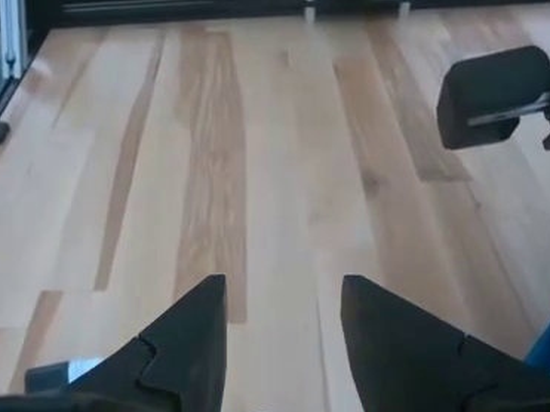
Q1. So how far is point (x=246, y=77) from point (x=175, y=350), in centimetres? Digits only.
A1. 43.2

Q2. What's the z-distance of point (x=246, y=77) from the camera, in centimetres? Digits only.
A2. 47.5

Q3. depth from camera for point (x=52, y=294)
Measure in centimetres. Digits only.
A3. 30.0

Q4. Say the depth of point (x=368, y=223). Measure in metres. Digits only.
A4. 0.342

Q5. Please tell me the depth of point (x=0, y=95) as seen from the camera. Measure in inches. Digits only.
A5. 18.0

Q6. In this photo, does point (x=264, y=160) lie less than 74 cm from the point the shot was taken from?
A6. Yes.

